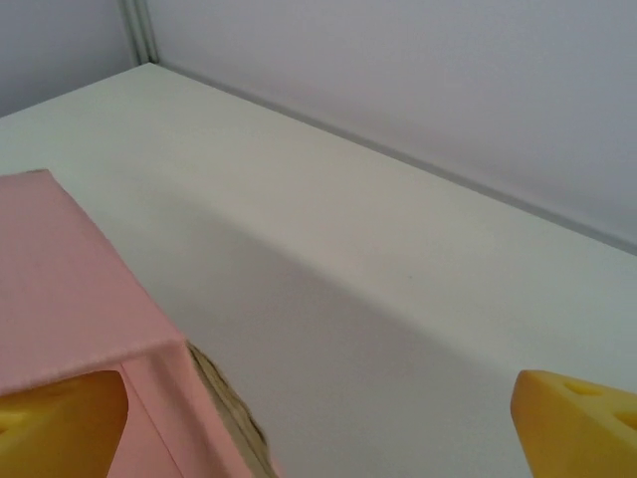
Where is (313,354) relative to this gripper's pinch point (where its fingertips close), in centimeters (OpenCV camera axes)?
(-0.7, 5.7, 22.0)

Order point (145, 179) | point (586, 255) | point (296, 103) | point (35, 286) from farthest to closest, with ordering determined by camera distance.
point (296, 103)
point (145, 179)
point (586, 255)
point (35, 286)

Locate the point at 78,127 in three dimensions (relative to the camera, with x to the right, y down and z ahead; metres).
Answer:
(-0.335, -0.154, 0.533)

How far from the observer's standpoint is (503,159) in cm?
47.9

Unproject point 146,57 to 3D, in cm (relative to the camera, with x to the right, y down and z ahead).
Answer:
(-32.7, -34.3, 72.8)

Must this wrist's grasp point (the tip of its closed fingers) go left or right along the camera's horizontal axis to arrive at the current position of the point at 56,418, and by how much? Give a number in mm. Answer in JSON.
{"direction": "left", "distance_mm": 49}

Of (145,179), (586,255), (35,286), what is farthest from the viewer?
(145,179)

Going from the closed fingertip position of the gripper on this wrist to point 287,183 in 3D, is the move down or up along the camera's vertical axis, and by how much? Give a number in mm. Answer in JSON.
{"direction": "up", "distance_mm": 101}

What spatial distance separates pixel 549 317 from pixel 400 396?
6.41 inches

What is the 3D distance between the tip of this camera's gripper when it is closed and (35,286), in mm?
87

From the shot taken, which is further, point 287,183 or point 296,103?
point 296,103

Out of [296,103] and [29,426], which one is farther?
[296,103]

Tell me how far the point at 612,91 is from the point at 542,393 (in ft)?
1.37

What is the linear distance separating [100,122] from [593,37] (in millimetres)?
597

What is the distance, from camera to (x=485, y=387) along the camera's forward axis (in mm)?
299

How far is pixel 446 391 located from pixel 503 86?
1.097ft

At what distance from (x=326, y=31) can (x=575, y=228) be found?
396mm

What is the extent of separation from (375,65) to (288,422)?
0.43 m

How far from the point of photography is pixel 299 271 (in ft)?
1.22

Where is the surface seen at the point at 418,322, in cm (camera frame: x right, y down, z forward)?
(8.6, 7.2, 33.8)

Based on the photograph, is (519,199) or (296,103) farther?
(296,103)

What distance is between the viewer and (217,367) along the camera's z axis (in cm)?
30.4

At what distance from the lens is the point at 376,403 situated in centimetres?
28.8

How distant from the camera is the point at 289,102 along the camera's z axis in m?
0.62

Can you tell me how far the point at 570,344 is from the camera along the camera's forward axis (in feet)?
1.08

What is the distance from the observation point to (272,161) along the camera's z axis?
494 mm

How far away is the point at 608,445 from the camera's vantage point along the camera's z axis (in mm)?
65
